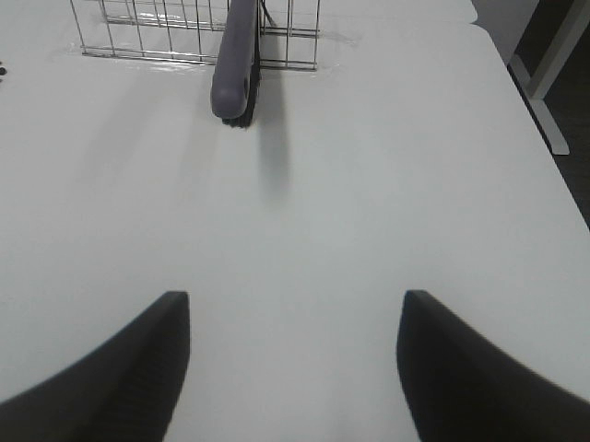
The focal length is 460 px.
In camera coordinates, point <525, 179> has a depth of 49.9cm.
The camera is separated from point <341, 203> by 45.9cm.
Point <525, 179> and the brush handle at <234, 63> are 33.2cm apart.
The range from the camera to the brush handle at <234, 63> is 37.8cm.
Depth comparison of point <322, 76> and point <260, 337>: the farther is point <322, 76>.
